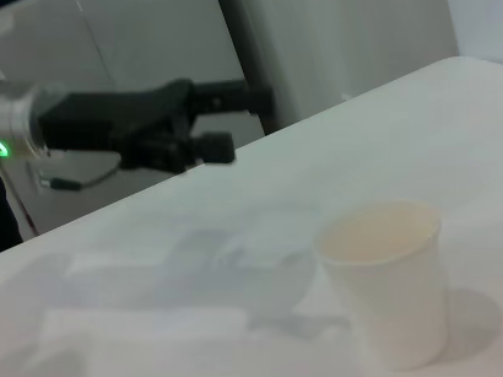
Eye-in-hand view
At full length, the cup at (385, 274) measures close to 4 in.
